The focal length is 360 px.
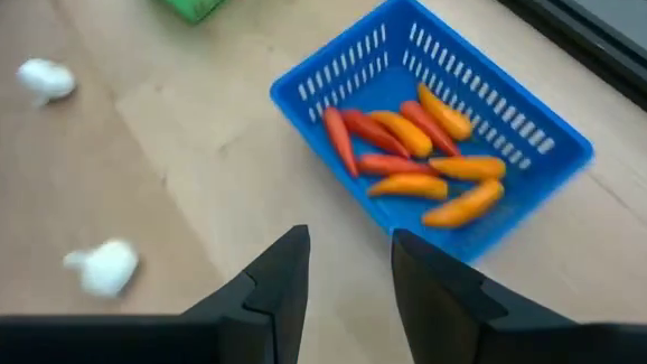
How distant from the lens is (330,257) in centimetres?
24.4

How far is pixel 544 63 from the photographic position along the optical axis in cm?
27.0

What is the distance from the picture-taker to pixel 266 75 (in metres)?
0.30

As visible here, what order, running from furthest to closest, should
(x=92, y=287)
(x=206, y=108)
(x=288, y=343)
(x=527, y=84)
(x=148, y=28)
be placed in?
(x=148, y=28) → (x=206, y=108) → (x=527, y=84) → (x=92, y=287) → (x=288, y=343)

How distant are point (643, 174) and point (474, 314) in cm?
25.3

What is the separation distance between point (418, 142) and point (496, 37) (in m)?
0.12

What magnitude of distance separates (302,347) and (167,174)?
0.16 m

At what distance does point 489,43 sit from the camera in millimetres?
281

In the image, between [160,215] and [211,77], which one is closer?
[160,215]

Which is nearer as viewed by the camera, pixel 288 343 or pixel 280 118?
pixel 288 343

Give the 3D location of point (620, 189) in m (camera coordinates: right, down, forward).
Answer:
(0.192, 0.005, 0.236)

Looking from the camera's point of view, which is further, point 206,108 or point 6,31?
point 6,31

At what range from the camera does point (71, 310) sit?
0.833ft

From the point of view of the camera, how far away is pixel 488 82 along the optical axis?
0.718 ft

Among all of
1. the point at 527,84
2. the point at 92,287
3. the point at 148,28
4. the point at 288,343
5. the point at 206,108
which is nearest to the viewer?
the point at 288,343

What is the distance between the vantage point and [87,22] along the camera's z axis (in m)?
0.34

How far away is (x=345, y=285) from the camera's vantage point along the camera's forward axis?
0.24 m

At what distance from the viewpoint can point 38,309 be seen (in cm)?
25.7

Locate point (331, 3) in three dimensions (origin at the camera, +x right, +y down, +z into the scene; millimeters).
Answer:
(7, -153, 311)

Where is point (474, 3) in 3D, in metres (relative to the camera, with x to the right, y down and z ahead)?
(0.122, -0.144, 0.294)

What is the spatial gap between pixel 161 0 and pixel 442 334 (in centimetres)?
37.5

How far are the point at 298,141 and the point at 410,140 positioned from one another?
0.08 m

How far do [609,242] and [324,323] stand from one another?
0.18 meters
